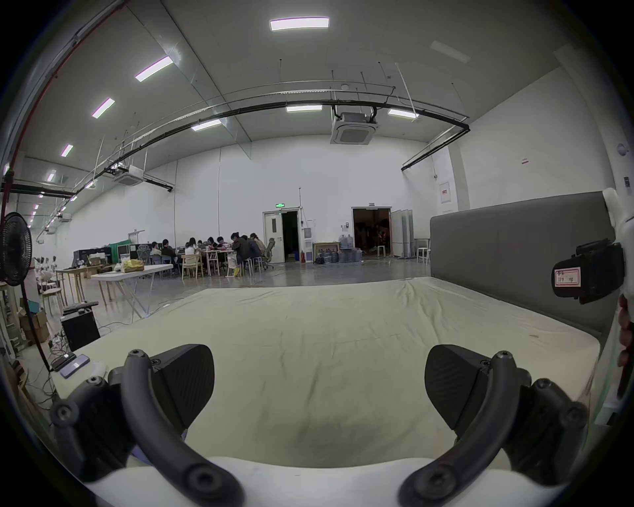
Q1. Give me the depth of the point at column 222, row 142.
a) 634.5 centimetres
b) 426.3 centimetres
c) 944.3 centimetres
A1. a)

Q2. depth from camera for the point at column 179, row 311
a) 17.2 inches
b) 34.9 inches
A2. b)

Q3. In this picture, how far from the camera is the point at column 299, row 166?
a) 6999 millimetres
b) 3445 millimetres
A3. a)

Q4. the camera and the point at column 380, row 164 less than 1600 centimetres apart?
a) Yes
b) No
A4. a)

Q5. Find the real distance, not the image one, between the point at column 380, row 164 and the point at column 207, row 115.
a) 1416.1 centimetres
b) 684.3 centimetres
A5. b)

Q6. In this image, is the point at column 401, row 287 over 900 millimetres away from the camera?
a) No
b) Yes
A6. b)

